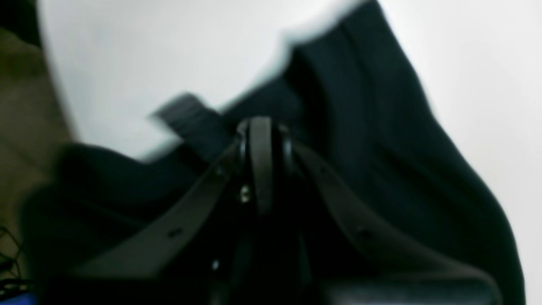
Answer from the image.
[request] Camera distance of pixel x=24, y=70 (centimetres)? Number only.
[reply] 88.0
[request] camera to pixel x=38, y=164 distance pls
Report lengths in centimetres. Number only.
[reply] 86.8
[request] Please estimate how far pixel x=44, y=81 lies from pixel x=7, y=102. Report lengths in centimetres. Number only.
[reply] 16.5
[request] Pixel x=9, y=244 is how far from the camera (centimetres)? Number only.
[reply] 84.4
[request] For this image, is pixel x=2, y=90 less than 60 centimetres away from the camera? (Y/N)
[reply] N
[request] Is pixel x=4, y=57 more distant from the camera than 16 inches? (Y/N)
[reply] Y
